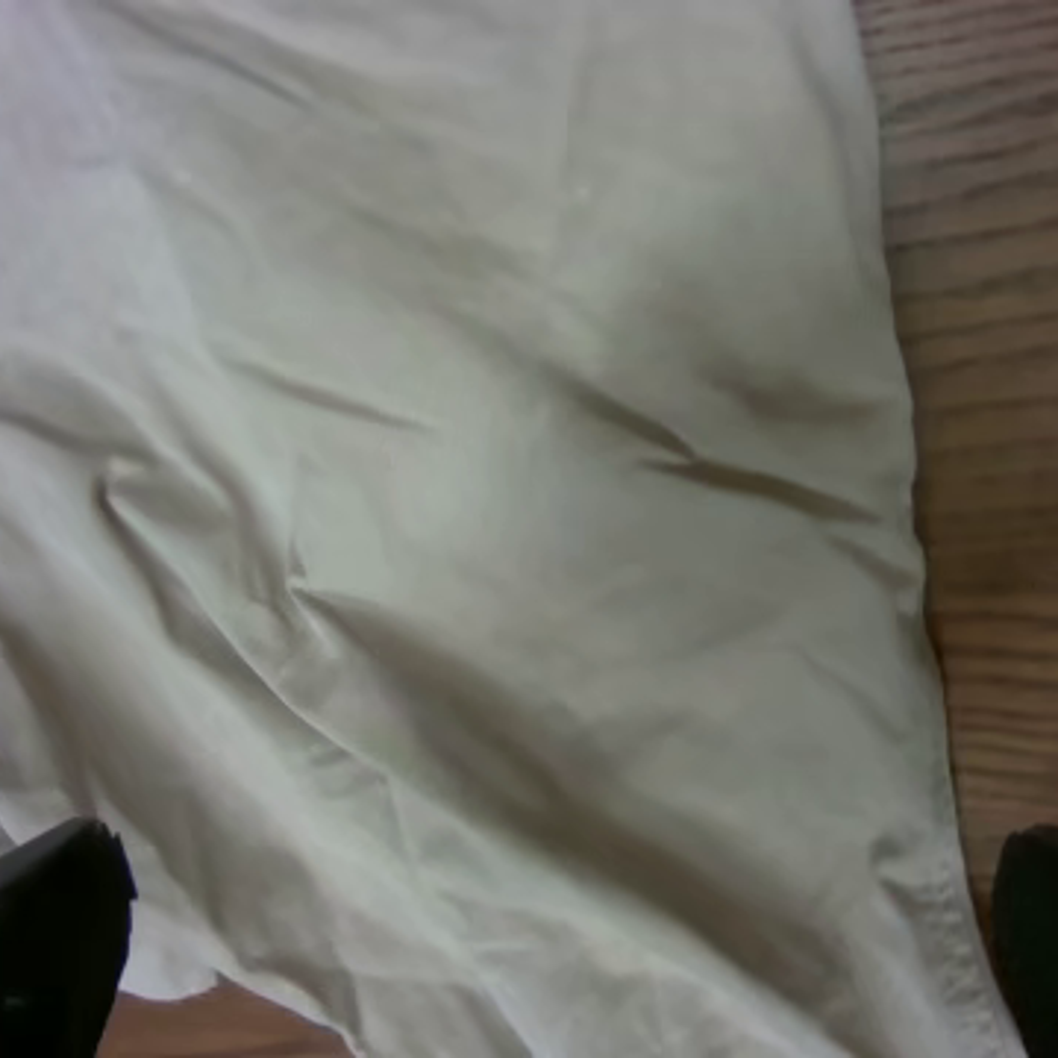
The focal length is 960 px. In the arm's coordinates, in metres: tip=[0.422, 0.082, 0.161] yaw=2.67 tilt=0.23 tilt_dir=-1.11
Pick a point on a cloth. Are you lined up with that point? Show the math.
Cloth: at (268, 456)
Where the gripper would land: (681, 480)
Error right in the picture: about -0.120 m
Error up in the picture: about 0.000 m
Picture right, in the arm's axes = (cos(yaw), sin(yaw)) = (cos(2.67), sin(2.67)) = (-0.891, 0.454)
Picture up, in the arm's axes = (-sin(yaw), cos(yaw)) = (-0.454, -0.891)
Move = error right * picture right + error up * picture up = -0.120 * (-0.891, 0.454) + 0.000 * (-0.454, -0.891) = (0.107, -0.054) m
New position = tip + move = (0.422, 0.082) + (0.107, -0.054) = (0.529, 0.028) m
Distance to move = sqrt(0.107^2 + (-0.054)^2) = 0.120 m
Lined up (within 0.02 m)? 0.120 >= 0.02, so no
